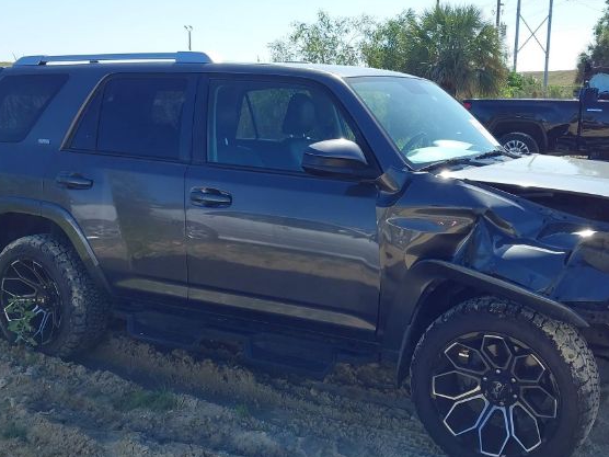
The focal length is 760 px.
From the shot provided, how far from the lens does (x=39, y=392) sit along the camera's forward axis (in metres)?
4.64

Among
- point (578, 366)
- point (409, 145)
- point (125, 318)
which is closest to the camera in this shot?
point (578, 366)

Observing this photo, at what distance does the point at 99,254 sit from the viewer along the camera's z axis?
4907mm

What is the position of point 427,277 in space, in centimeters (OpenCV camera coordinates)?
(62, 25, 380)

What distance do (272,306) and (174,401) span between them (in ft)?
2.65

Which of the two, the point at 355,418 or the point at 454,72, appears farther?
the point at 454,72

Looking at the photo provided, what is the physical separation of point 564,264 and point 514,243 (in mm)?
260

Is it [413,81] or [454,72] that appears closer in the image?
[413,81]

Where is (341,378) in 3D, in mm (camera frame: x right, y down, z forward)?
(236, 962, 4865)

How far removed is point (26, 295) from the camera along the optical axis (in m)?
5.26

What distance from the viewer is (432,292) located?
388 centimetres

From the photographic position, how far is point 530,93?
33.2 meters

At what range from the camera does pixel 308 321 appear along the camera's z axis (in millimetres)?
4266

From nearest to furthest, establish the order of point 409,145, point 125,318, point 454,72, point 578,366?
point 578,366, point 409,145, point 125,318, point 454,72

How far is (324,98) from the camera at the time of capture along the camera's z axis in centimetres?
433

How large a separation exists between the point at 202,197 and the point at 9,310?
5.93ft

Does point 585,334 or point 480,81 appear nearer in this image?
point 585,334

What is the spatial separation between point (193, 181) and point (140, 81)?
858mm

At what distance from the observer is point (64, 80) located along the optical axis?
5.20m

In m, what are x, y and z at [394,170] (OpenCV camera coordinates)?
(0.47, -0.30, 3.97)

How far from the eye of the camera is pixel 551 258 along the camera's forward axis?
11.4 ft

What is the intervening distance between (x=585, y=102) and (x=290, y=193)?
10.5 m

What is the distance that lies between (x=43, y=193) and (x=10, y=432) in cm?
160
